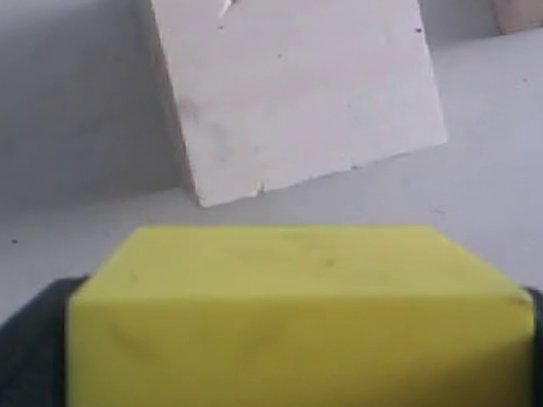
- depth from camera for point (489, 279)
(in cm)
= 11.2
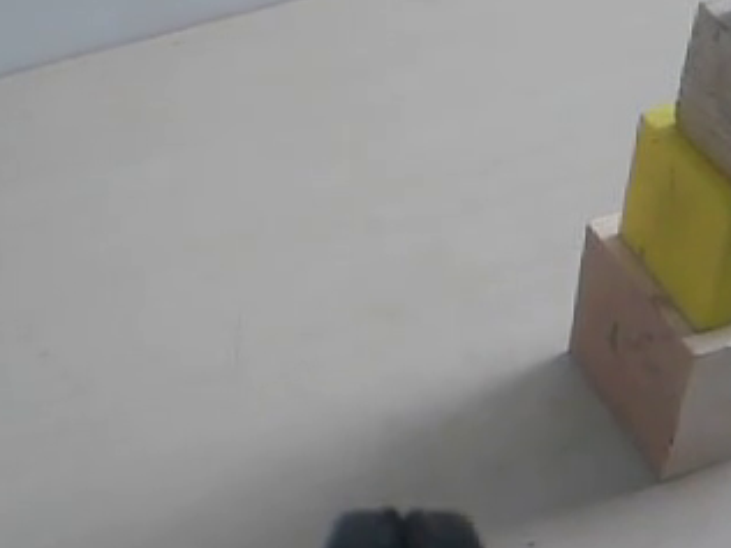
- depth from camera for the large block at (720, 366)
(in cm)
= 41.9
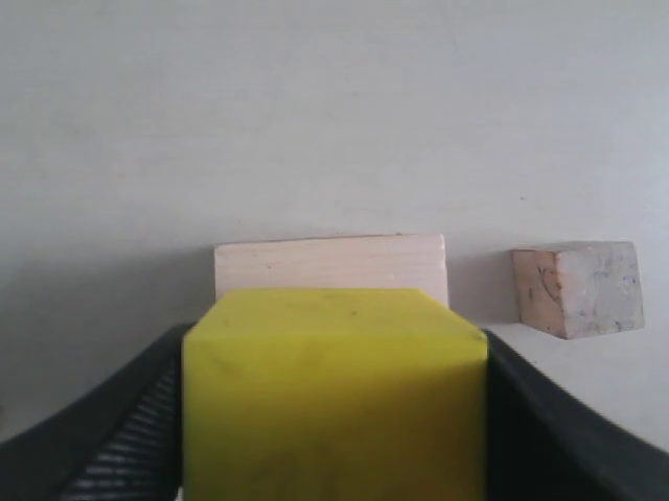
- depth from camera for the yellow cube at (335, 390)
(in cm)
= 10.1
